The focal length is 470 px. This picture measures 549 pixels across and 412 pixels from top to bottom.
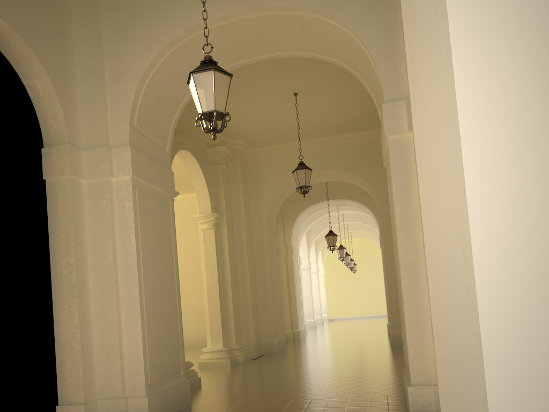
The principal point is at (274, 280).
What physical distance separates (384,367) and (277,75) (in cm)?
683

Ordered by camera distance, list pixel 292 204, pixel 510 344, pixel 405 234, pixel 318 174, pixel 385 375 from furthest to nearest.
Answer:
pixel 292 204, pixel 318 174, pixel 385 375, pixel 405 234, pixel 510 344

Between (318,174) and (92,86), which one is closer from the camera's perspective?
(92,86)

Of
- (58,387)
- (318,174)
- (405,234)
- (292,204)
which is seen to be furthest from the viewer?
(292,204)

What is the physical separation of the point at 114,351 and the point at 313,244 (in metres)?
25.9

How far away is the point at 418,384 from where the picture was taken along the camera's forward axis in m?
5.81

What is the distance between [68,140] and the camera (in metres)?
6.54

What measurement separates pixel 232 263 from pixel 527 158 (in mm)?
12420

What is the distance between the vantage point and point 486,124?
1.50 metres

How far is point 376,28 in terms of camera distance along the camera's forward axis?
6061mm

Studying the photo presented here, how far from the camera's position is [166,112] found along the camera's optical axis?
771cm

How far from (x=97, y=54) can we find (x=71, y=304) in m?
3.64

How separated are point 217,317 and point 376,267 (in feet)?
96.0

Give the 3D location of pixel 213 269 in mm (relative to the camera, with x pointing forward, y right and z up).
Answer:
(13167, -1706, 334)

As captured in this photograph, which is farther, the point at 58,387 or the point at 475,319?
the point at 58,387

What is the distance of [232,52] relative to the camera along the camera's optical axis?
7468 millimetres

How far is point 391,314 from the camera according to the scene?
46.4 feet

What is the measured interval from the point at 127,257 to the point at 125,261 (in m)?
0.07

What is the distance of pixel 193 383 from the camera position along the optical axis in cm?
960

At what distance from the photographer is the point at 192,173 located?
12.7m

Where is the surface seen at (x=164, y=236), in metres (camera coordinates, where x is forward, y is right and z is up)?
(7.66, -1.79, 0.72)

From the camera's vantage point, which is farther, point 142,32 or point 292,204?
point 292,204

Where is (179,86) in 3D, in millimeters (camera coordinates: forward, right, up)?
(7629, -1538, 3156)
